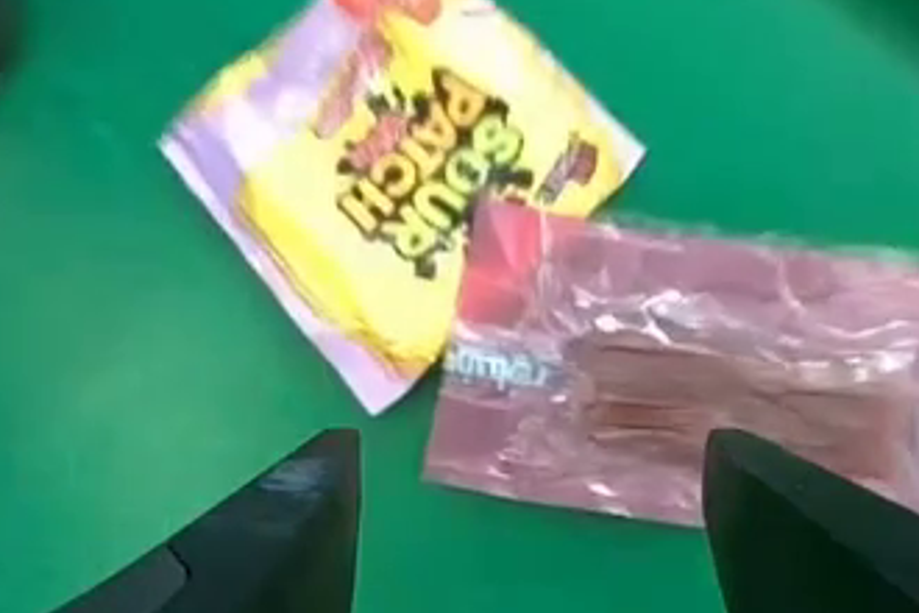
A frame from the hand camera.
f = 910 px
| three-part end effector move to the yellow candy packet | left 1 inch, up 1 inch, forward 4 inches |
